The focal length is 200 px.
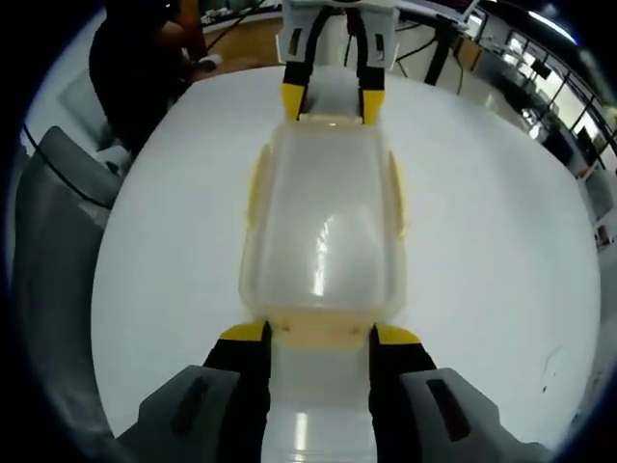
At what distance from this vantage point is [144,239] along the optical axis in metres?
0.142

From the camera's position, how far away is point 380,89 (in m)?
0.138

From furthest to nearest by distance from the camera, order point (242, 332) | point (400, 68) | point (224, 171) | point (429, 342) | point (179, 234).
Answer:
point (400, 68) → point (224, 171) → point (179, 234) → point (429, 342) → point (242, 332)

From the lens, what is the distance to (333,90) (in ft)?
0.710

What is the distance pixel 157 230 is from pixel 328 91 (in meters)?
0.251

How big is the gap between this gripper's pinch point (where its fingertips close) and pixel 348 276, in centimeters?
3.0

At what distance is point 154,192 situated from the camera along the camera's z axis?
16.1 centimetres

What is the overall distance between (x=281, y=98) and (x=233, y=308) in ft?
0.762

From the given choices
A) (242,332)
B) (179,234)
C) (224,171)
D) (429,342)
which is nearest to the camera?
(242,332)

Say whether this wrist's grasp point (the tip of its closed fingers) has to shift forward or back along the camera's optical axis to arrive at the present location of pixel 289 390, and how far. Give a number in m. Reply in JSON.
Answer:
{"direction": "back", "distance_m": 0.023}

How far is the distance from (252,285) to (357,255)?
2.89 inches

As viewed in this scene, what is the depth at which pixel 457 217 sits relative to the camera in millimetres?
150

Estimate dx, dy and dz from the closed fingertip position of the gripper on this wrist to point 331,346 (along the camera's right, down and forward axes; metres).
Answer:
(-0.002, 0.014, -0.015)

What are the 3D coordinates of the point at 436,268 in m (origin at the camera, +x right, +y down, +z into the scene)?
(0.091, 0.026, 0.134)

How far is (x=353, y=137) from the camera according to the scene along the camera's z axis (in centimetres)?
17.4

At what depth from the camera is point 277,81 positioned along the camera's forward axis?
0.752 ft

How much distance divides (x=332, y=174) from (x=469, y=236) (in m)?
0.133

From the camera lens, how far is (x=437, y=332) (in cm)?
11.7

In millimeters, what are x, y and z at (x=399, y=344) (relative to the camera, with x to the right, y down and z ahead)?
(39, 52, 81)

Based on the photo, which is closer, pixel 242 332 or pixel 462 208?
pixel 242 332

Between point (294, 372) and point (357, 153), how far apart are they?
0.177m

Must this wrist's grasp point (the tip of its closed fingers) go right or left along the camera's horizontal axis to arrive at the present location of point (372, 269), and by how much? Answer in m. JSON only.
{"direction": "right", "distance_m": 0.026}

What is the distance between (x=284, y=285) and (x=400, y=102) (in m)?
0.258

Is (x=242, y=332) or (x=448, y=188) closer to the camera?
(x=242, y=332)

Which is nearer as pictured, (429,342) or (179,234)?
(429,342)

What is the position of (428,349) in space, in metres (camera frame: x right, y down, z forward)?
(0.080, 0.082, 0.113)

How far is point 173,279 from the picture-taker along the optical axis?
13.1cm
